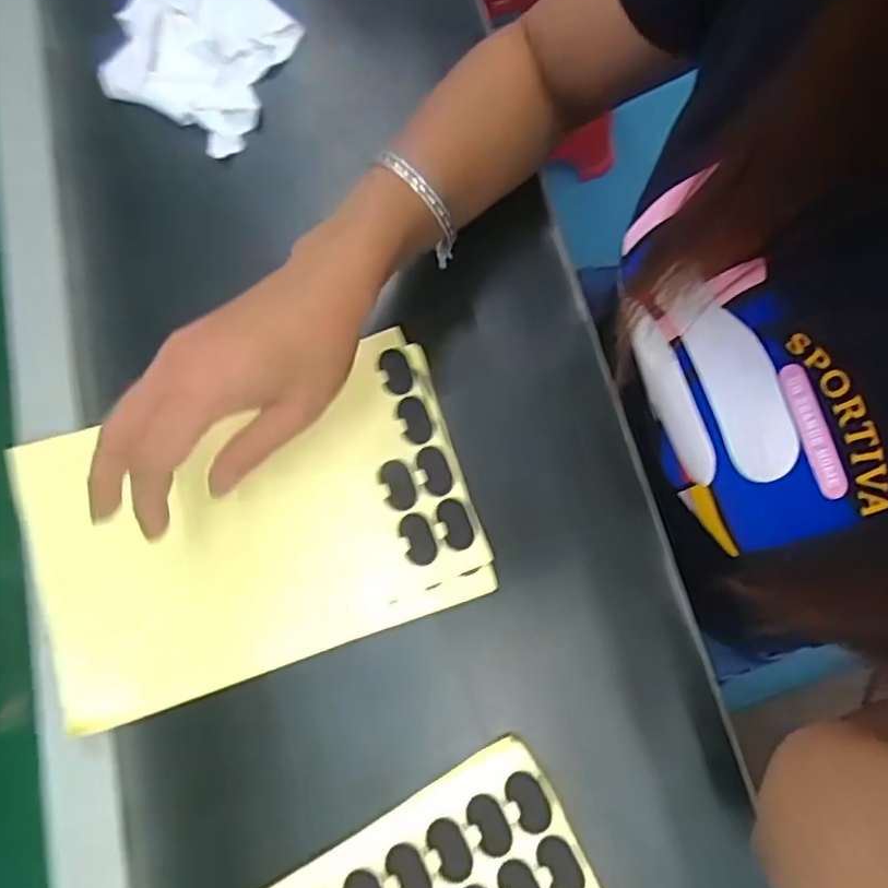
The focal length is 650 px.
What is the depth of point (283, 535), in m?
0.34
